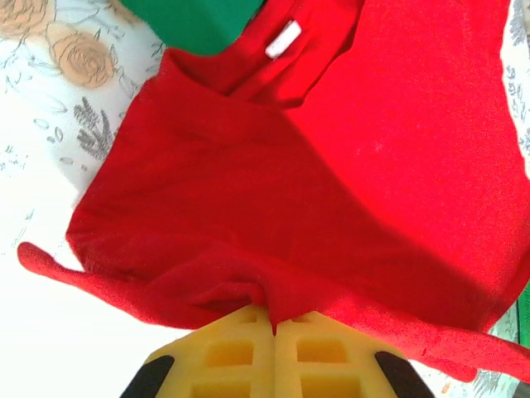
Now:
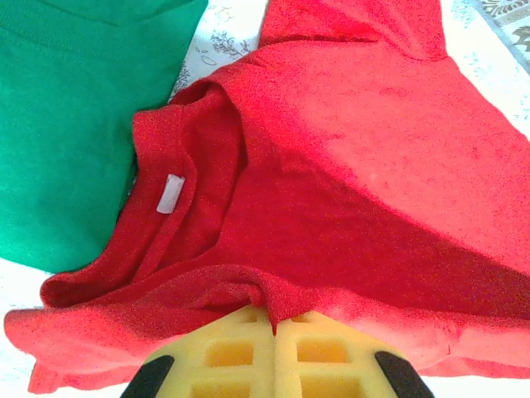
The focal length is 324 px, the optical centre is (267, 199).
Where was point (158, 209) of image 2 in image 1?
[268, 49]
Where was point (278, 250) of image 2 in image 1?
[337, 147]
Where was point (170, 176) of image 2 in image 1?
[293, 20]
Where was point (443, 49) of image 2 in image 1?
[498, 49]
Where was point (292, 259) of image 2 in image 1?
[344, 162]
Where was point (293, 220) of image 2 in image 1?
[356, 127]
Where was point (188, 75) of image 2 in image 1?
out of view
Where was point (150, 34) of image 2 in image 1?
out of view
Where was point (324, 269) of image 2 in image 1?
[362, 186]
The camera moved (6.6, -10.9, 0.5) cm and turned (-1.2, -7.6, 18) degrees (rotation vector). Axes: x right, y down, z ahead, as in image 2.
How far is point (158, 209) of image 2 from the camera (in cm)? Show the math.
Same point in image 1: (268, 49)
Lens distortion: small
With the camera's turn undone = (268, 49) rotated by (1.2, 7.6, -18) degrees = (263, 41)
Parallax in y = 41 − 209 = -168 px
Pixels from centre = 41 − 199 = -158 px
Depth = (focal length × move down − pixels from centre × move ahead) / parallax = (324 × (-10.9) − (-158) × 0.5) / (-168) = (-3531.6 − (-79)) / (-168) = -3452.6 / (-168) = 20.6 cm
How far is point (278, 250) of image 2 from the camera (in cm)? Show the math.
Same point in image 1: (337, 147)
Lens distortion: small
With the camera's turn undone = (337, 147) rotated by (1.2, 7.6, -18) degrees = (362, 111)
Parallax in y = 111 − 250 = -139 px
Pixels from centre = 111 − 199 = -88 px
Depth = (focal length × move down − pixels from centre × move ahead) / parallax = (324 × (-10.9) − (-88) × 0.5) / (-139) = (-3531.6 − (-44)) / (-139) = -3487.6 / (-139) = 25.1 cm
